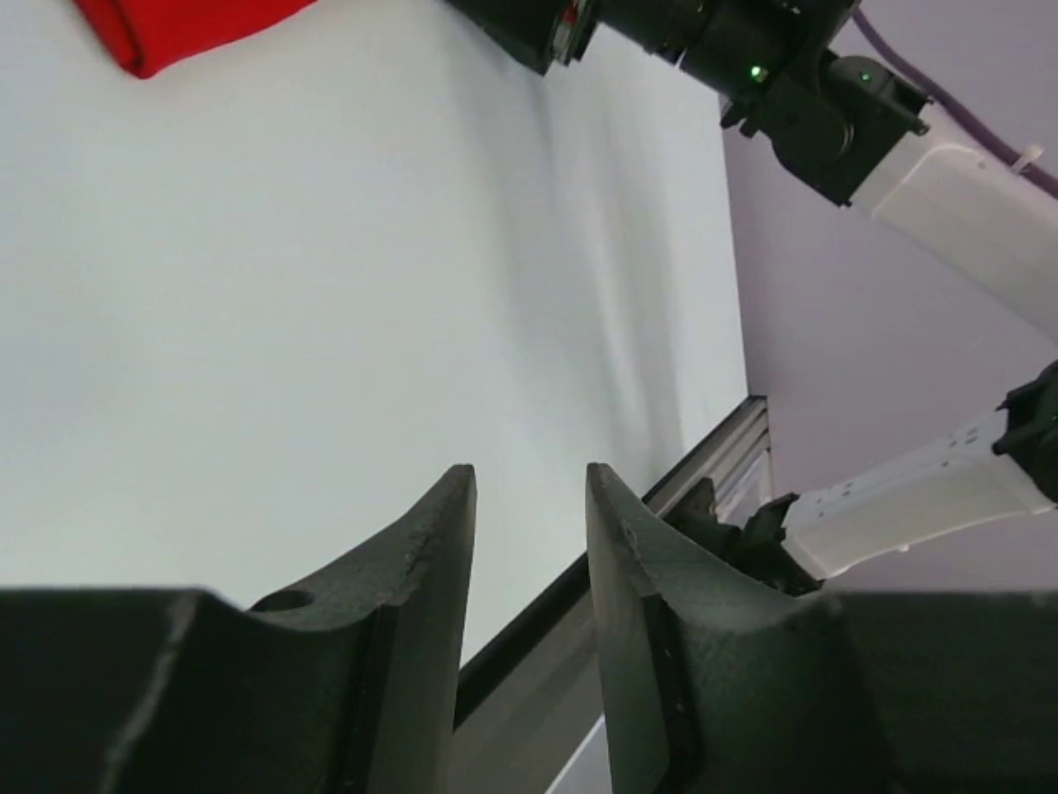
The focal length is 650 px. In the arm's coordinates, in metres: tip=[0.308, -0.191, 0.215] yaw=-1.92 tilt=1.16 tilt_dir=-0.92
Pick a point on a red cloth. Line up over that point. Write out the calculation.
Red cloth: at (149, 33)
Where the gripper would land: (163, 445)
Offset right in the picture: about -0.010 m
Offset up in the picture: about 0.168 m
Picture right, in the arm's axes = (cos(yaw), sin(yaw)) = (cos(-1.92), sin(-1.92)) = (-0.342, -0.940)
Picture up, in the arm's axes = (-sin(yaw), cos(yaw)) = (0.940, -0.342)
Move = offset right * picture right + offset up * picture up = -0.010 * (-0.342, -0.940) + 0.168 * (0.940, -0.342) = (0.161, -0.048) m
New position = tip + move = (0.308, -0.191) + (0.161, -0.048) = (0.469, -0.239) m
Distance to move = sqrt(0.161^2 + (-0.048)^2) = 0.168 m
Already lined up (within 0.02 m)? 0.168 >= 0.02, so no
